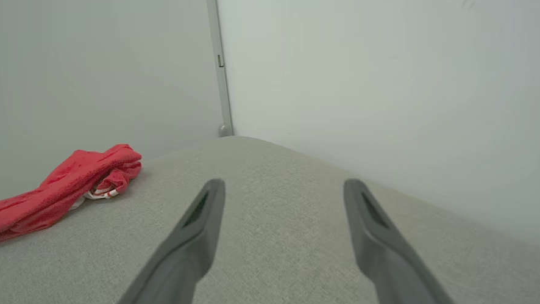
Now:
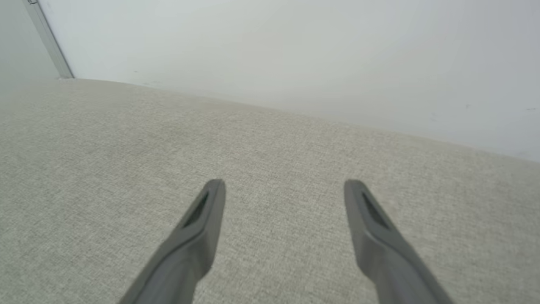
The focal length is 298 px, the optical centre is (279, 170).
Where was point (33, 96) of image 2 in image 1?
[234, 154]
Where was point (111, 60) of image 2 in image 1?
[271, 121]
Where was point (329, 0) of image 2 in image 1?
[508, 122]
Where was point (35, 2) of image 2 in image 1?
[222, 66]
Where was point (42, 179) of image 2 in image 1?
[280, 244]
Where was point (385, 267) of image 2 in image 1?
on the gripper
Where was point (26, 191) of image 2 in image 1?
[272, 253]
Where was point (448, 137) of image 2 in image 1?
out of view
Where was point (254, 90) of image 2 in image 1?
[404, 176]
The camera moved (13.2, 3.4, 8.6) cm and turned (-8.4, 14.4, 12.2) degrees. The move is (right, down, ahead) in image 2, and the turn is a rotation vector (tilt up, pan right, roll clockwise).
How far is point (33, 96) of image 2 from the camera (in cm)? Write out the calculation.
Match in image 1: (234, 154)
Lens distortion: too large to triangulate
Estimated depth ≈ 43.4 cm
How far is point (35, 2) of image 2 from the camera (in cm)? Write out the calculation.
Match in image 1: (222, 66)
Lens distortion: too large to triangulate
Estimated depth ≈ 70.9 cm
